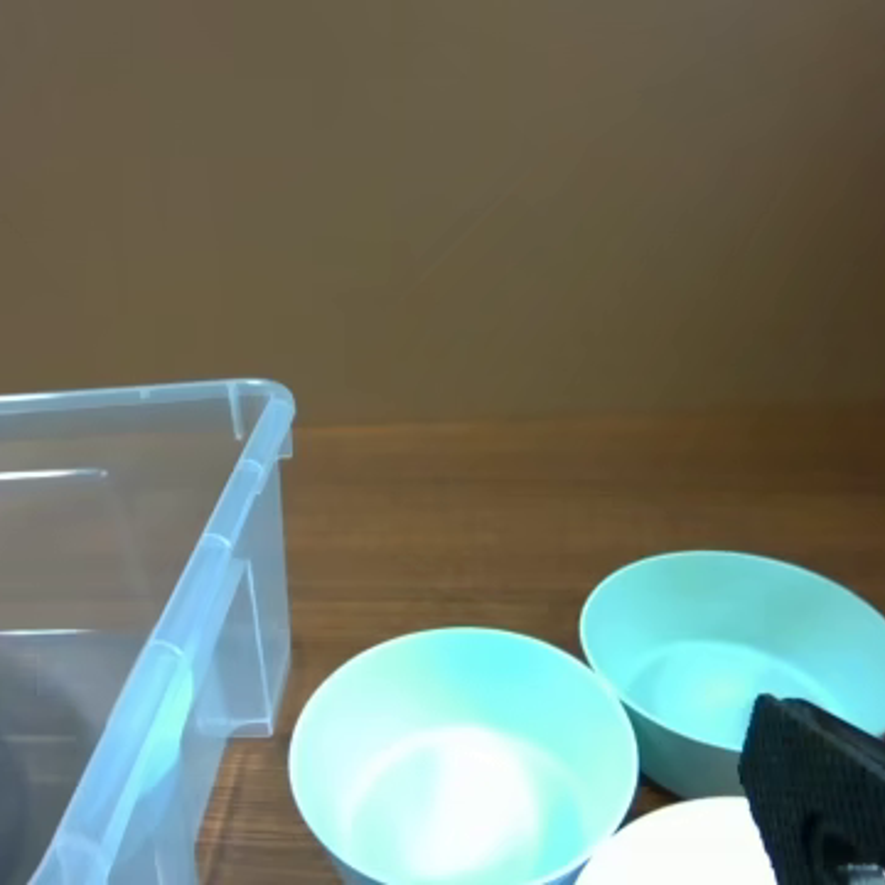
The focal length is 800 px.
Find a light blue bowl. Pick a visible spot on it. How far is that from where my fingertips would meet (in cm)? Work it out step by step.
Where the fingertips would meet: at (382, 732), depth: about 9.5 cm
Light blue bowl: at (465, 746), depth: about 32.7 cm
Ahead = object depth - fingertip depth = 32.7 - 9.5 = 23.2 cm
Right of the fingertips: about 3.4 cm
Down from the fingertips: about 9.1 cm
Straight-line distance = sqrt(ahead^2 + right^2 + down^2) = sqrt(23.2^2 + 3.4^2 + 9.1^2) = 25.2 cm
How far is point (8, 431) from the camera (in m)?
0.372
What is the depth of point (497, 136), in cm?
53.9
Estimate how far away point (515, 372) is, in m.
0.614
